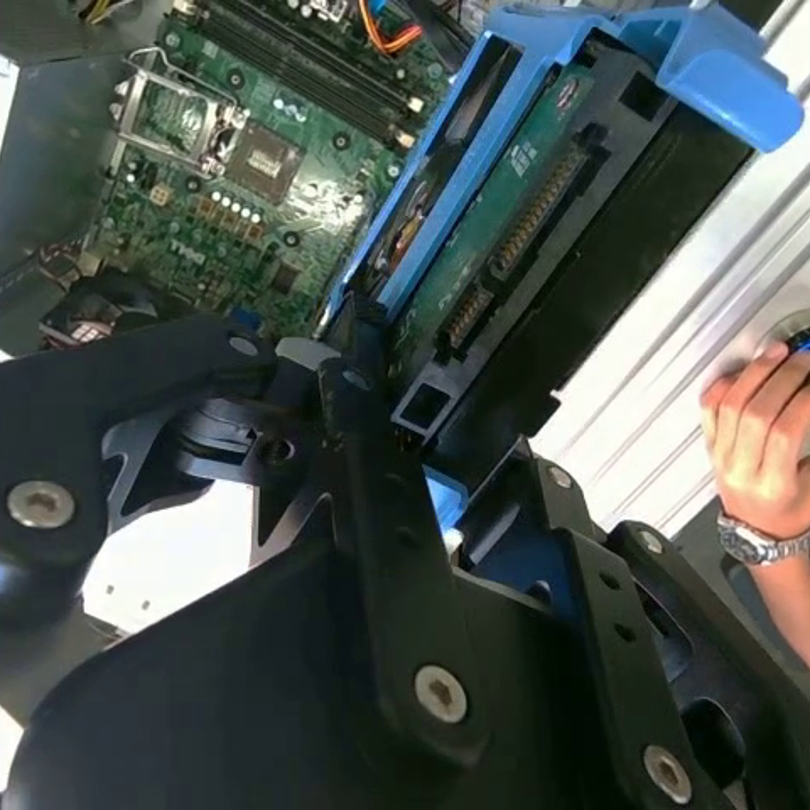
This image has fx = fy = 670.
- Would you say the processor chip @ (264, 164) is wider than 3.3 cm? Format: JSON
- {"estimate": true}
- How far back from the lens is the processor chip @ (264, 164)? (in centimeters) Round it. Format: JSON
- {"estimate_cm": 44}
